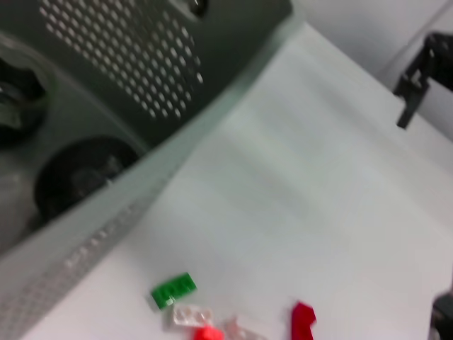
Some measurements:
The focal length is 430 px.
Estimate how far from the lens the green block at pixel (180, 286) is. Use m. about 0.320 m
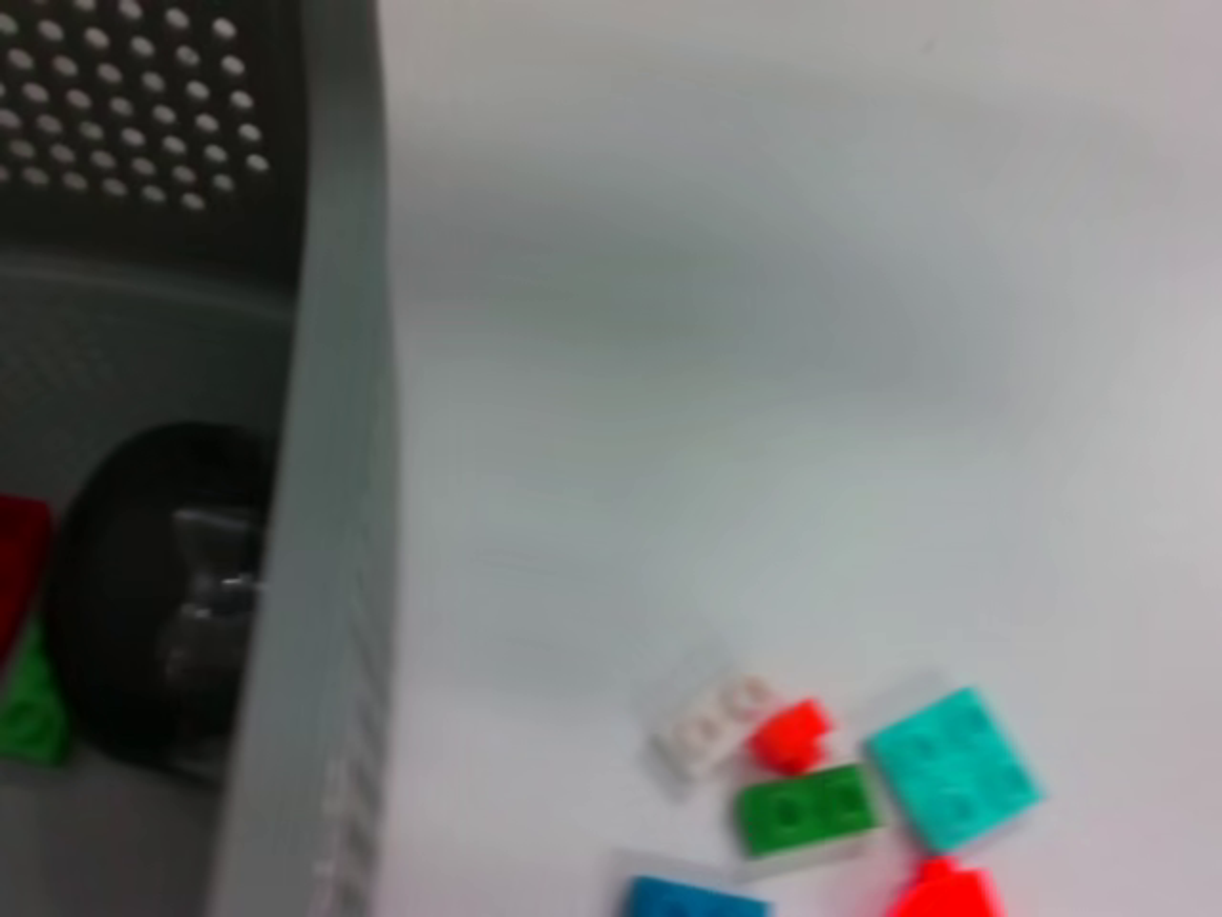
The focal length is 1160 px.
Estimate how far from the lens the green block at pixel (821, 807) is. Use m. about 0.269 m
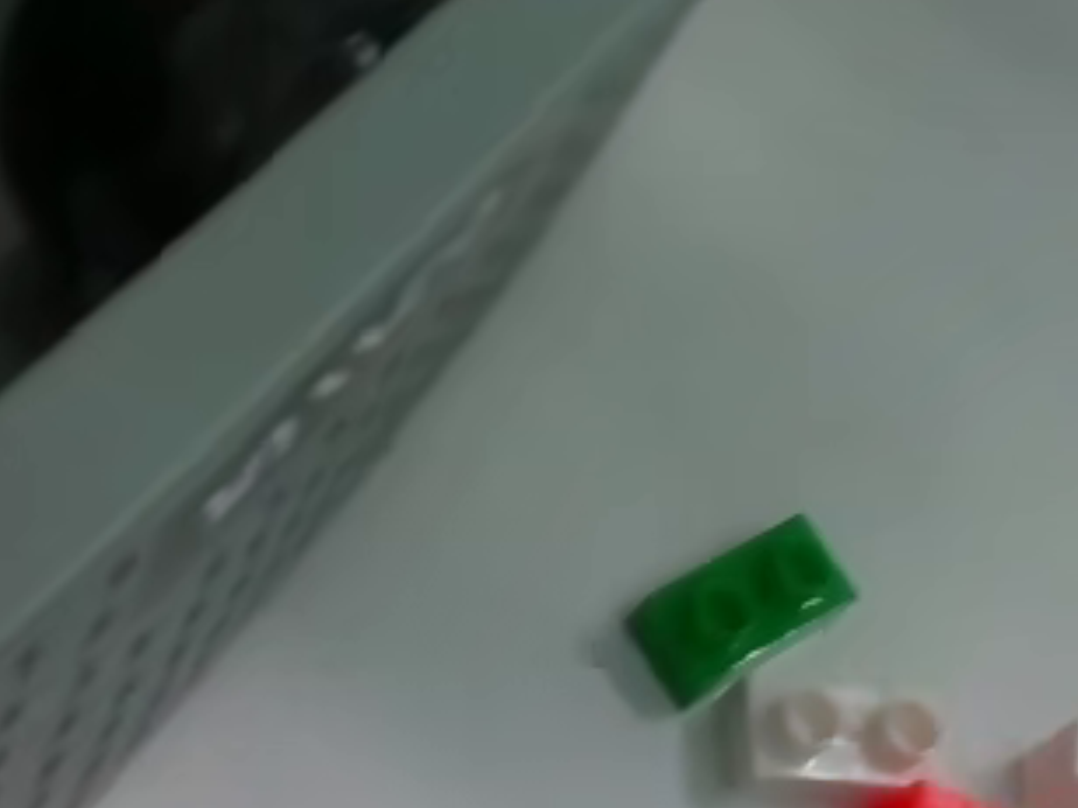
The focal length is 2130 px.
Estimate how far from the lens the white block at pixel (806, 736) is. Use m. about 0.293 m
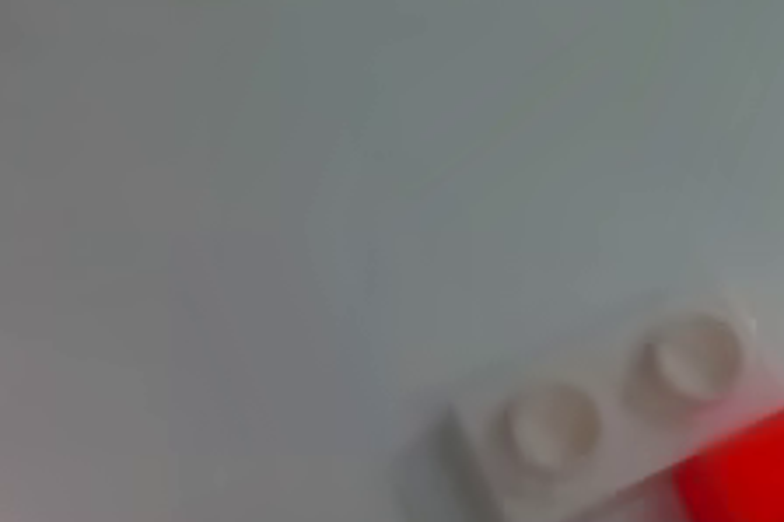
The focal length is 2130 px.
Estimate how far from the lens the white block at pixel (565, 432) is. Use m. about 0.199 m
